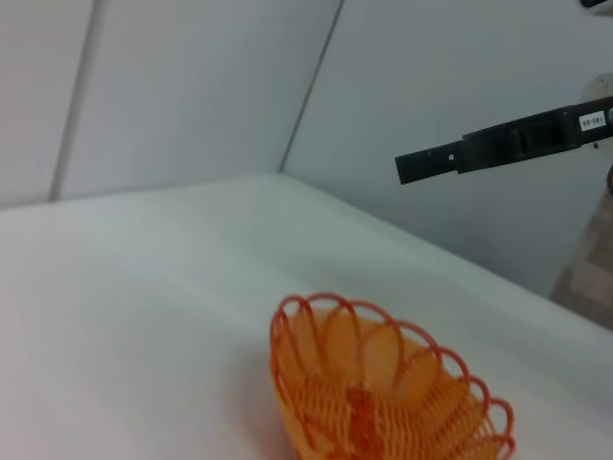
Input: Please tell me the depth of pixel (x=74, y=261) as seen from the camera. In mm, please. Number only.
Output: 498
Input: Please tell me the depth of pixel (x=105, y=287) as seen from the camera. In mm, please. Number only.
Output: 479
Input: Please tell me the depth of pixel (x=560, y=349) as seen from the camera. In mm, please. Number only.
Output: 692
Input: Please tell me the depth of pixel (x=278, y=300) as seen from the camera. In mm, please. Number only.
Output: 560
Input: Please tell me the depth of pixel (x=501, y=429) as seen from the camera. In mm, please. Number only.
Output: 496
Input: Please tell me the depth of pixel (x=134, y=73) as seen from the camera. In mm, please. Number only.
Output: 598
